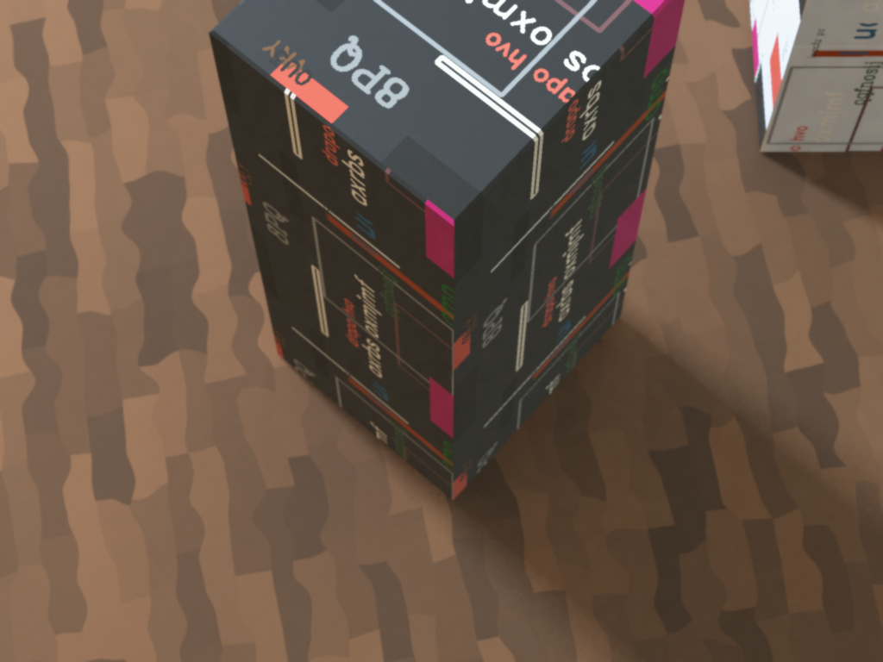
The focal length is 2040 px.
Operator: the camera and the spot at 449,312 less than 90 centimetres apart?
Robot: yes
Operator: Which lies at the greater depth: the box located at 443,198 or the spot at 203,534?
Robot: the spot at 203,534
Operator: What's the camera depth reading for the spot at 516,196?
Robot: roughly 43.5 centimetres
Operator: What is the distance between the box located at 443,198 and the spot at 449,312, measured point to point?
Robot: roughly 4.8 centimetres
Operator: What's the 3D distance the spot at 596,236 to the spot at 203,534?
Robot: roughly 15.1 centimetres
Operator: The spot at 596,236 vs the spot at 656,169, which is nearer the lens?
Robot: the spot at 596,236
